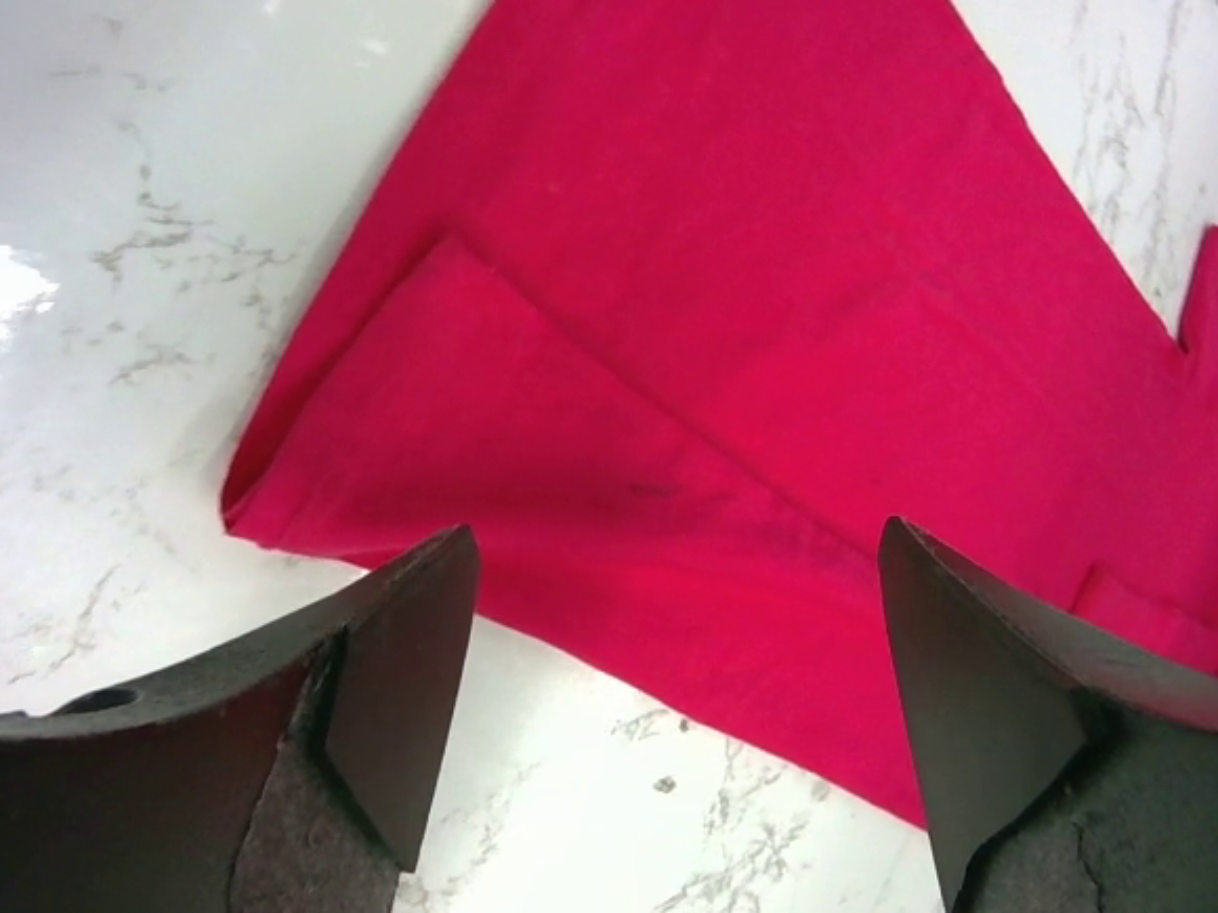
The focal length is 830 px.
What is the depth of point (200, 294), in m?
0.222
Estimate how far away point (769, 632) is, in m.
0.348
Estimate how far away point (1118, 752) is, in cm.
6.7
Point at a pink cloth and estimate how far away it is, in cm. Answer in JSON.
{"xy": [721, 278], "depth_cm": 31.7}
